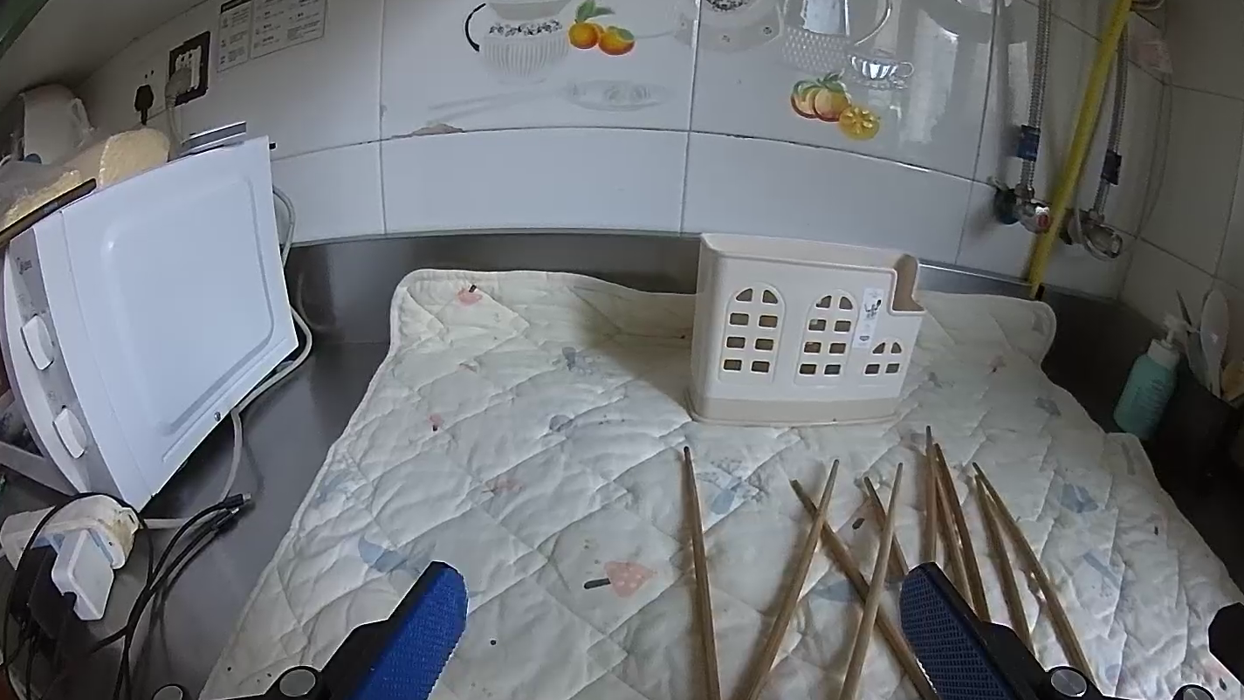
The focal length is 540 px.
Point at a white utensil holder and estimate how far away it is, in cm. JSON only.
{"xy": [801, 330], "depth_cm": 40.4}
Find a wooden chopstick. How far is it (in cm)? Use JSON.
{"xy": [690, 491], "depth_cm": 36.0}
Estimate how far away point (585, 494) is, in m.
0.353
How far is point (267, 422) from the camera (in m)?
0.400
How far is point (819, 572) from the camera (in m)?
0.311
